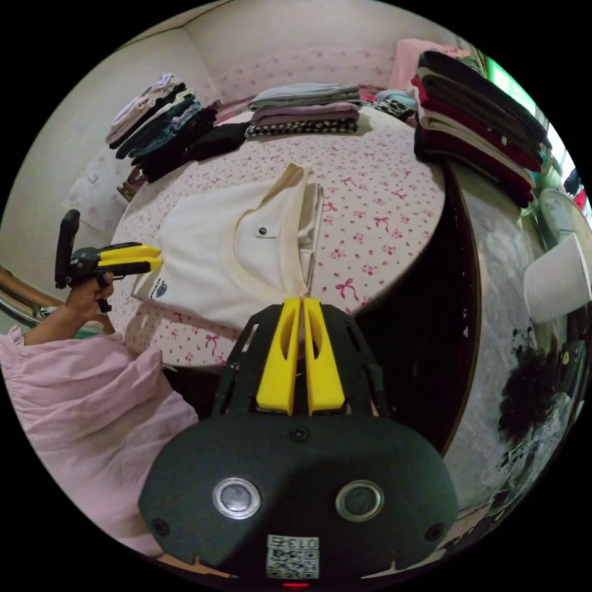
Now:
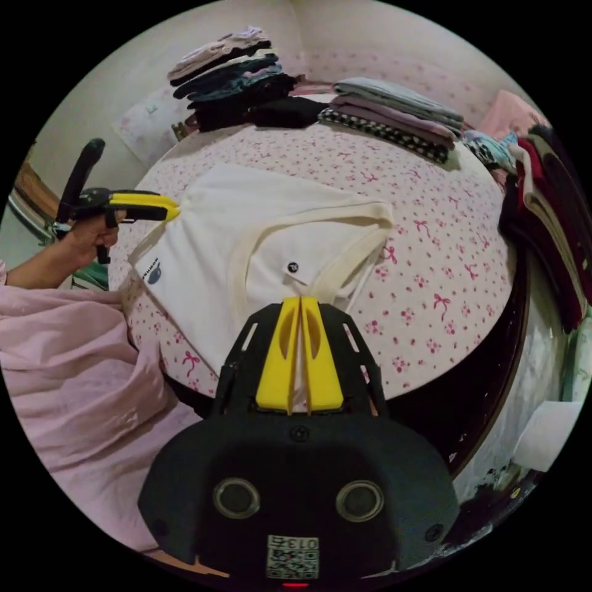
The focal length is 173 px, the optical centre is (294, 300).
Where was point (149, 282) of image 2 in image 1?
[158, 296]
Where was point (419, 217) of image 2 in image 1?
[344, 177]
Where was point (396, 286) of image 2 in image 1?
[342, 223]
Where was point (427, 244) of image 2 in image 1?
[356, 191]
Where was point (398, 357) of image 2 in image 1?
[365, 265]
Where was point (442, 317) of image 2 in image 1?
[387, 230]
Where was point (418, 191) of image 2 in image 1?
[338, 160]
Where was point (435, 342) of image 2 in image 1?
[389, 246]
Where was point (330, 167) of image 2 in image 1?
[268, 170]
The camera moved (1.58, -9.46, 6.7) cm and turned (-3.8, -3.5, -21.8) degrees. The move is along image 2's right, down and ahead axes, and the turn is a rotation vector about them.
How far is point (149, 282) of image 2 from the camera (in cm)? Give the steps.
Same point in image 1: (158, 296)
Lens distortion: too large to triangulate
Depth ≈ 24.2 cm
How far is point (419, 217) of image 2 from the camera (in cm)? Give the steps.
Same point in image 1: (344, 177)
Lens distortion: too large to triangulate
Depth ≈ 23.9 cm
